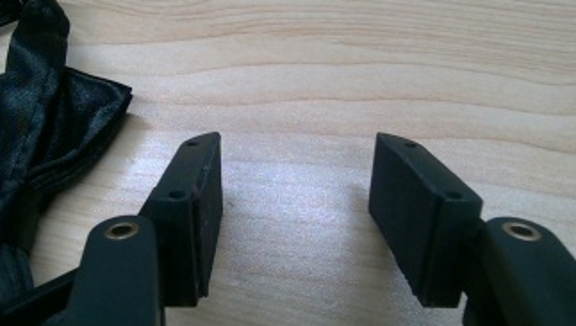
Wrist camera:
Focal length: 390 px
<question>Pixel (496, 232) is how far from the camera?
[a] 22.2 cm
[b] 14.8 cm
[c] 6.6 cm
[d] 9.9 cm</question>
<answer>[c] 6.6 cm</answer>
<question>Pixel (204, 284) is how far from the camera?
[a] 7.4 cm
[b] 13.1 cm
[c] 2.4 cm
[d] 4.2 cm</question>
<answer>[a] 7.4 cm</answer>
<question>Pixel (478, 182) is how far from the camera?
[a] 8.3 cm
[b] 11.9 cm</question>
<answer>[b] 11.9 cm</answer>
<question>Pixel (129, 241) is how far from the camera?
[a] 6.2 cm
[b] 3.3 cm</question>
<answer>[a] 6.2 cm</answer>
<question>Pixel (32, 84) is how far from the camera?
[a] 10.2 cm
[b] 43.8 cm
[c] 26.9 cm
[d] 16.5 cm</question>
<answer>[a] 10.2 cm</answer>
<question>Pixel (205, 170) is how far from the camera?
[a] 37.9 cm
[b] 83.2 cm
[c] 7.9 cm
[d] 17.3 cm</question>
<answer>[c] 7.9 cm</answer>
<question>Pixel (84, 225) — depth?
[a] 10.5 cm
[b] 5.1 cm</question>
<answer>[a] 10.5 cm</answer>
<question>Measure pixel (84, 225) to pixel (129, 241), straight line.
[a] 10.6 cm
[b] 21.2 cm
[c] 5.3 cm
[d] 2.7 cm</question>
<answer>[c] 5.3 cm</answer>
